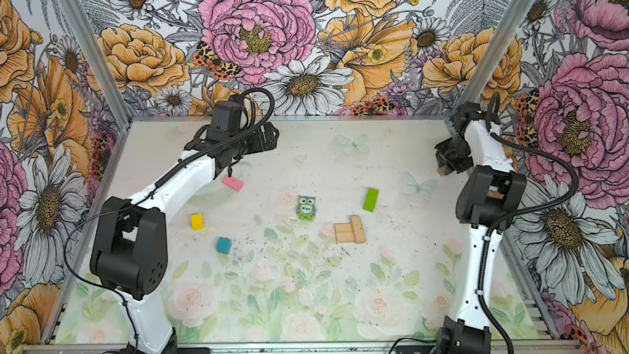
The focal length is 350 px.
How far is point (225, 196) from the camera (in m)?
1.041
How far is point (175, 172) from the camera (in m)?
0.592
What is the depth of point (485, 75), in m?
1.114
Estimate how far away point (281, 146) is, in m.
1.169
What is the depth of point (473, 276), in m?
0.686
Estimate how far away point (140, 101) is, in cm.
122.2
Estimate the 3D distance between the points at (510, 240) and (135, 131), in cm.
122.7
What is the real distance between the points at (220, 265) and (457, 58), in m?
0.942
